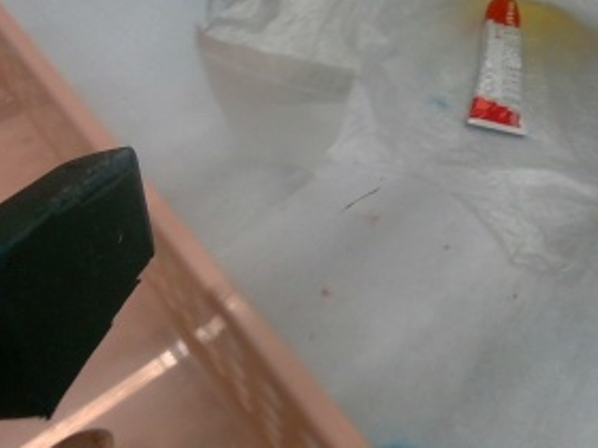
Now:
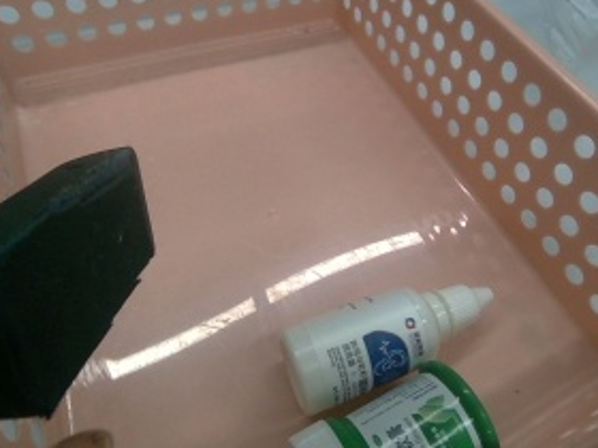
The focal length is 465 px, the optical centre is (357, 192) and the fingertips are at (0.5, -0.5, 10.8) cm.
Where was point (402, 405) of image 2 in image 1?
out of view
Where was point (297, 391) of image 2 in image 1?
out of view
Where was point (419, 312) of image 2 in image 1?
out of view
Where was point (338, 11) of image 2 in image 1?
[1, 80]
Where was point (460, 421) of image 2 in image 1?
out of view
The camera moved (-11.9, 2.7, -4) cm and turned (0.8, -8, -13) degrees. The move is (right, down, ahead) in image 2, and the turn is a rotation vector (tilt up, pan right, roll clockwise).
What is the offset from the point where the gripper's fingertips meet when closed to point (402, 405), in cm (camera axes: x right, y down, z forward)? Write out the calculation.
Same point in image 1: out of view, so can't triangulate
Depth by eye ≈ 14.0 cm
Right of the camera = (x − centre x) × depth ÷ focal length = (402 − 357) × 14.0 ÷ 465 = 1.4 cm
Down from the camera = (y − centre y) × depth ÷ focal length = (405 − 192) × 14.0 ÷ 465 = 6.4 cm
Offset = (right, down, depth) − fingertips = (1.4, 6.4, 14.0) − (0.5, -0.5, 10.8) = (0.9, 6.9, 3.2) cm
Is that point where the fingertips would close? no
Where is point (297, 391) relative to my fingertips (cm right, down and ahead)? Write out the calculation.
Same point in image 1: out of view, so can't triangulate
Depth by eye ≈ 15.4 cm
Right of the camera = (x − centre x) × depth ÷ focal length = (297 − 357) × 15.4 ÷ 465 = -2.0 cm
Down from the camera = (y − centre y) × depth ÷ focal length = (391 − 192) × 15.4 ÷ 465 = 6.6 cm
Offset = (right, down, depth) − fingertips = (-2.0, 6.6, 15.4) − (0.5, -0.5, 10.8) = (-2.5, 7.1, 4.6) cm
Is that point where the fingertips would close? no
